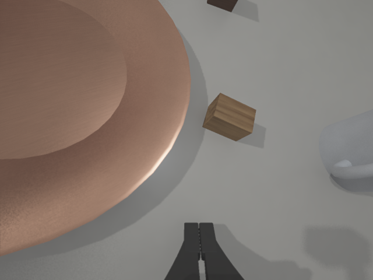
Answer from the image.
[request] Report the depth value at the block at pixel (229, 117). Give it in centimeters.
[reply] Roughly 14.5 cm from the viewpoint.
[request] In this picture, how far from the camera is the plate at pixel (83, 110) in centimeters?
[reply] Approximately 13.3 cm.
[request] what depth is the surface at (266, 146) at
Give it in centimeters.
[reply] It's about 17.9 cm away.
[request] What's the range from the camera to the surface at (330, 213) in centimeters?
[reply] It's about 17.8 cm away.
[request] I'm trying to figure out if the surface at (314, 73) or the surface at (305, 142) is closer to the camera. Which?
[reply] the surface at (305, 142)
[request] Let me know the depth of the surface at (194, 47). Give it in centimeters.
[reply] About 18.9 cm.
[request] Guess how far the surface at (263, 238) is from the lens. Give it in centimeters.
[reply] About 14.9 cm.
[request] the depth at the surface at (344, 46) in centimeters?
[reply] Its depth is about 28.4 cm.
